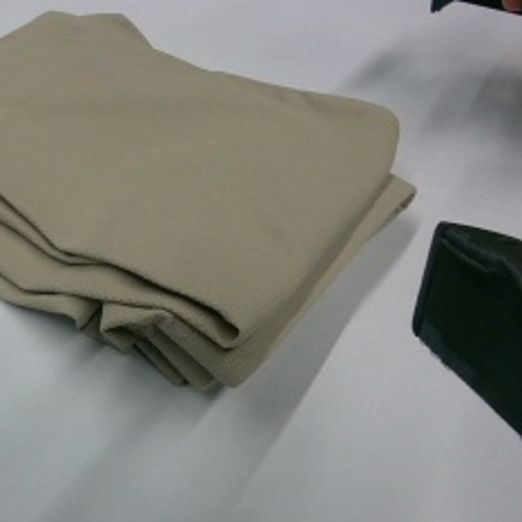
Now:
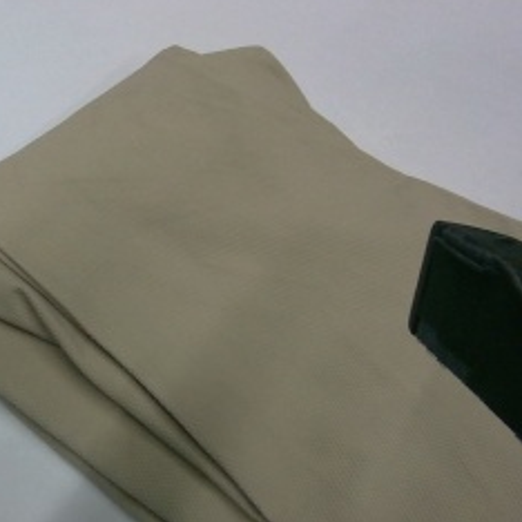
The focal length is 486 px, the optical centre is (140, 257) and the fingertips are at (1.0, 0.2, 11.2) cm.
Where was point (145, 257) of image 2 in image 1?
[3, 119]
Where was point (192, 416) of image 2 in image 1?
[18, 197]
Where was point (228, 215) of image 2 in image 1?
[73, 96]
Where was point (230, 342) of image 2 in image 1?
[60, 161]
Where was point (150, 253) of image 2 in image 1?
[8, 117]
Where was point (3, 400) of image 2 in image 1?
out of view
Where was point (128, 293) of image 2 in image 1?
out of view
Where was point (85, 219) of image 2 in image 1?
out of view
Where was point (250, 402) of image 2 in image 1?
[68, 191]
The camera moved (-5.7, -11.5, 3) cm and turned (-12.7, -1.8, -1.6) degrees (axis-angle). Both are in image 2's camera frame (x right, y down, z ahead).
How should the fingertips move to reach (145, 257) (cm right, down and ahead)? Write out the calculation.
Match in image 1: (3, 119)
Lens distortion: small
With the camera's turn undone = (3, 119) rotated by (12.7, 1.8, 1.6) degrees = (13, -10)
Parallax in y = -10 − 257 = -267 px
Pixels from centre = -10 − 257 = -267 px
Depth = (focal length × move down − pixels from centre × move ahead) ÷ parallax = (486 × (-11.5) − (-267) × 3) ÷ (-267) = (-5589 − (-801)) ÷ (-267) = -4788 ÷ (-267) = 17.9 cm
Right of the camera = (x − centre x) × depth ÷ focal length = (145 − 140) × 17.9 ÷ 486 = 0.2 cm
Down from the camera = (y − centre y) × depth ÷ focal length = (257 − 257) × 17.9 ÷ 486 = 0.0 cm
From the fingertips = (right, down, depth) − fingertips = (0.2, 0.0, 17.9) − (1.0, 0.2, 11.2) = (-0.8, -0.2, 6.7) cm
Is that point where the fingertips would close? no
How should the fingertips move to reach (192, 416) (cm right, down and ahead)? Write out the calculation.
Match in image 1: (18, 197)
Lens distortion: small
With the camera's turn undone = (18, 197) rotated by (12.7, 1.8, 1.6) degrees = (31, 80)
Parallax in y = 80 − 416 = -336 px
Pixels from centre = 80 − 257 = -177 px
Depth = (focal length × move down − pixels from centre × move ahead) ÷ parallax = (486 × (-11.5) − (-177) × 3) ÷ (-336) = (-5589 − (-531)) ÷ (-336) = -5058 ÷ (-336) = 15.1 cm
Right of the camera = (x − centre x) × depth ÷ focal length = (192 − 140) × 15.1 ÷ 486 = 1.6 cm
Down from the camera = (y − centre y) × depth ÷ focal length = (416 − 257) × 15.1 ÷ 486 = 4.9 cm
From the fingertips = (right, down, depth) − fingertips = (1.6, 4.9, 15.1) − (1.0, 0.2, 11.2) = (0.6, 4.7, 3.9) cm
Is that point where the fingertips would close? no
